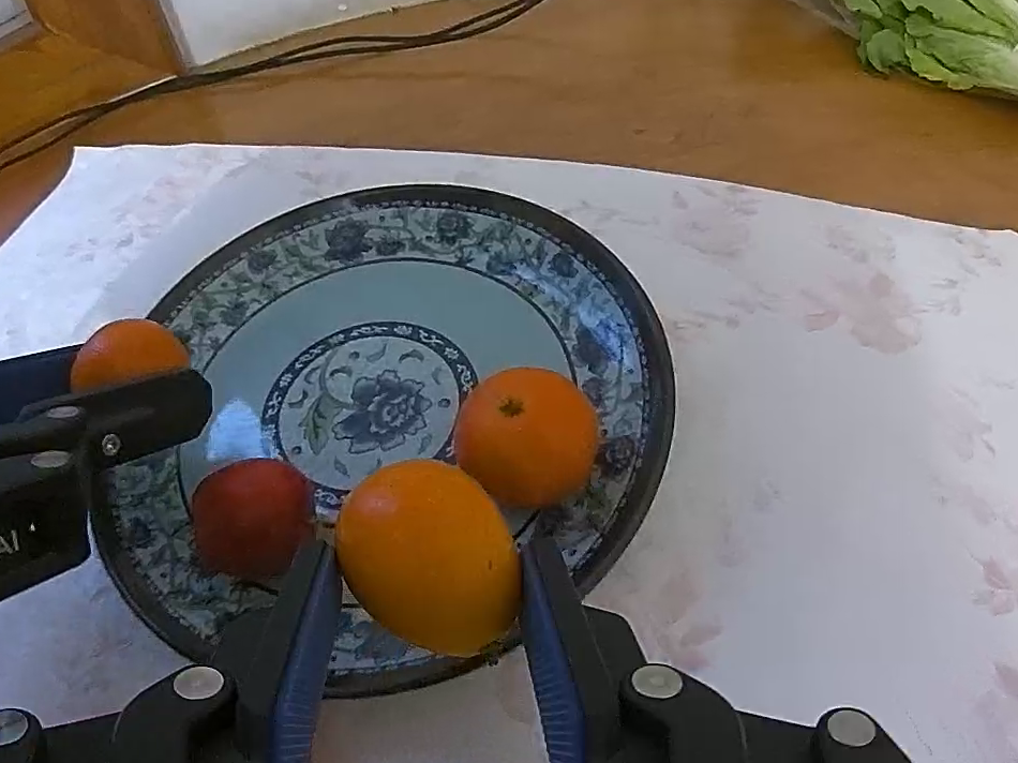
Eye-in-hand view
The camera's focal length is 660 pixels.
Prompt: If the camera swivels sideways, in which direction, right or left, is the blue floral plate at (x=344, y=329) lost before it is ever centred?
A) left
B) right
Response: B) right

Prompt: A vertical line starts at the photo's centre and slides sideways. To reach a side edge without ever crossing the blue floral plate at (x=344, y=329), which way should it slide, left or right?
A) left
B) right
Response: B) right

